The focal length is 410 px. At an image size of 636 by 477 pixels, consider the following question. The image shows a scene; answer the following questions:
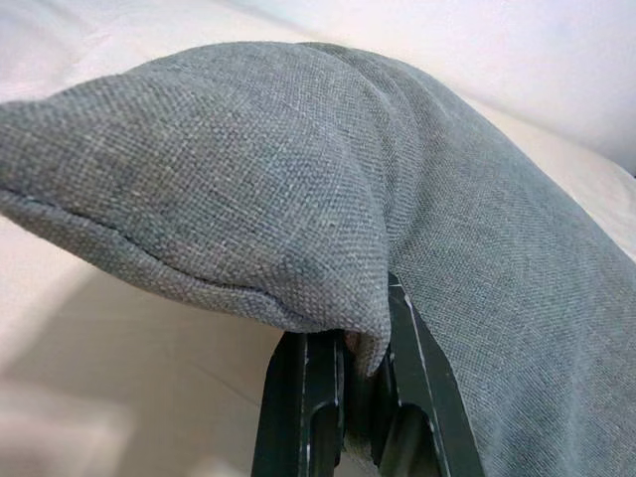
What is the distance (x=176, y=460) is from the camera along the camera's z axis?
0.593ft

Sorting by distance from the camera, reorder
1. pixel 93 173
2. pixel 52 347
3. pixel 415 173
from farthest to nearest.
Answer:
1. pixel 52 347
2. pixel 415 173
3. pixel 93 173

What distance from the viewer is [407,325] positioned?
76 millimetres

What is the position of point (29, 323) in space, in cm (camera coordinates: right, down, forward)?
(-14.4, 4.3, 19.9)

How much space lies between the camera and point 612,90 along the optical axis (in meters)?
0.874

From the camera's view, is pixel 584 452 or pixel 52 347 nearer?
pixel 584 452

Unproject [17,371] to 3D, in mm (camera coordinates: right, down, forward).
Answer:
(-138, 62, 184)

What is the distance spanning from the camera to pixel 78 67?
1.237 feet

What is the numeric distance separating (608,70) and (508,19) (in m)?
0.263

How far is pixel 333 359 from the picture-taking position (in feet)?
0.228

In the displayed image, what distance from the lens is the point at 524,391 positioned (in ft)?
0.330

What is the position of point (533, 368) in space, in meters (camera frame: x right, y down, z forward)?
(0.055, 0.034, 0.104)

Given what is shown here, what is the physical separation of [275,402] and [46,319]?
0.631 feet

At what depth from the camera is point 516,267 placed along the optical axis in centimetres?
11.5

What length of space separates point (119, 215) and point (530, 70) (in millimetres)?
962

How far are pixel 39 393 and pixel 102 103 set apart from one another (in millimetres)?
176

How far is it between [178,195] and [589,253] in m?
0.134

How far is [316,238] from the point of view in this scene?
0.065 metres

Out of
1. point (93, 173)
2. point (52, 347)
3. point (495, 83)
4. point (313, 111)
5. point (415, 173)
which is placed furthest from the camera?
point (495, 83)

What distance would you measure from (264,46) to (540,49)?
2.944 ft

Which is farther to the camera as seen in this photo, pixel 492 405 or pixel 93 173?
pixel 492 405

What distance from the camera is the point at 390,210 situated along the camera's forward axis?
4.12 inches
